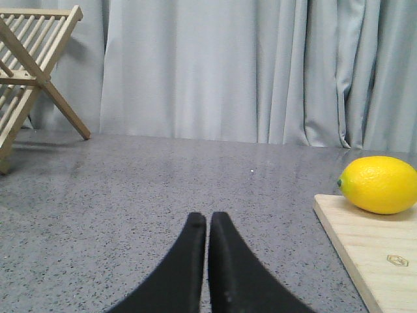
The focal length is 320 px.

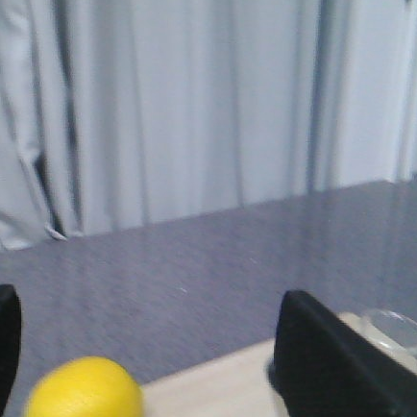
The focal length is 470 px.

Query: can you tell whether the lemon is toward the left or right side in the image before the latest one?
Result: right
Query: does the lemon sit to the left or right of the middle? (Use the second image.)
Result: left
